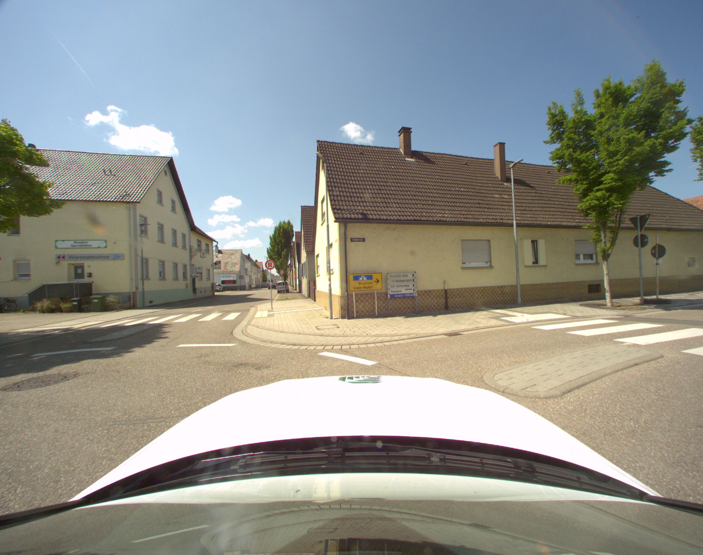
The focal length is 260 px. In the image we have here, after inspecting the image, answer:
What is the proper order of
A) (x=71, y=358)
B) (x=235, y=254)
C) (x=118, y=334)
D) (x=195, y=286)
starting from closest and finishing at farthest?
(x=71, y=358), (x=118, y=334), (x=195, y=286), (x=235, y=254)

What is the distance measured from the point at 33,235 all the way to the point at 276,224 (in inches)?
832

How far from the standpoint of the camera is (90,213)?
62.6ft

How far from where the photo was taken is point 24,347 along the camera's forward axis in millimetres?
7543

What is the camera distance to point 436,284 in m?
11.5

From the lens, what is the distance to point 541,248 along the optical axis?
13.1 meters

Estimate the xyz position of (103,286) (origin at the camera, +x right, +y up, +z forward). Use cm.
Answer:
(-1841, -72, 1911)

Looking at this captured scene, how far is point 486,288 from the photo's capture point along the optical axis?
12.2 metres

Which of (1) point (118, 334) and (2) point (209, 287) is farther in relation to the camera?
(2) point (209, 287)

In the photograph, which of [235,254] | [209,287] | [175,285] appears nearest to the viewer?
[175,285]

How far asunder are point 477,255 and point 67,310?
25.2 m

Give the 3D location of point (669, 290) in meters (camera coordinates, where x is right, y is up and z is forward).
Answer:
(18.71, -0.89, 15.71)

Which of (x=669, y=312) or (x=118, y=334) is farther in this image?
(x=669, y=312)

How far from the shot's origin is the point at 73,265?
19.0 metres

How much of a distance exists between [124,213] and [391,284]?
2120cm

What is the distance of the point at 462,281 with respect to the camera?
1186 cm

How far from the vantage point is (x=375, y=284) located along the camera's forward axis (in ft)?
34.2

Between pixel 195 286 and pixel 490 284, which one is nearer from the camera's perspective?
pixel 490 284

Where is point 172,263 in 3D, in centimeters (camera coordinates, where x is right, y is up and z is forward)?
(-1818, 124, 2597)

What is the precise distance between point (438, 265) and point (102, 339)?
12.0 metres

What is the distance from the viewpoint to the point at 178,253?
1075 inches

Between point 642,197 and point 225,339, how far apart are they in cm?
2670

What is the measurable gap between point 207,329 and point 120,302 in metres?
14.7
